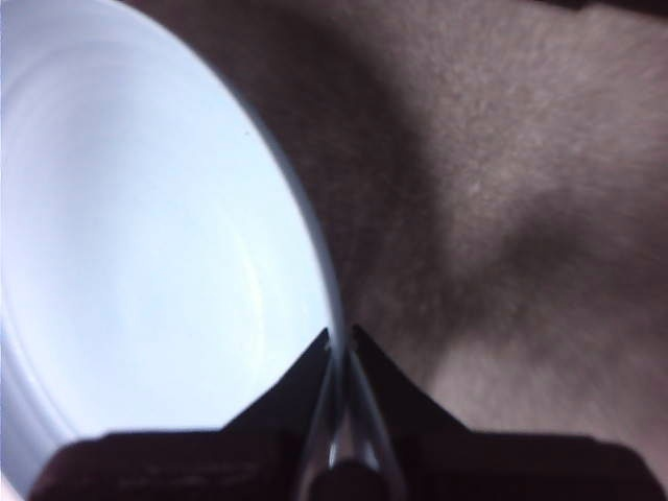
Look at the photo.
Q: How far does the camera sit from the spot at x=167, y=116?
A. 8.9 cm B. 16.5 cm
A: B.
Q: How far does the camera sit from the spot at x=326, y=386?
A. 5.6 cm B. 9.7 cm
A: B.
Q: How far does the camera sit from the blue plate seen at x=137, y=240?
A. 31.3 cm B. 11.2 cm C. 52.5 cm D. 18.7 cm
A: D.
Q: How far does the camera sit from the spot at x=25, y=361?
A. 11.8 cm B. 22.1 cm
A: B.
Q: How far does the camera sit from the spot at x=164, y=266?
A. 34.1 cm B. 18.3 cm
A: B.
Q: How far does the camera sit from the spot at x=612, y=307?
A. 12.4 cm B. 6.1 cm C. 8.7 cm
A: A.
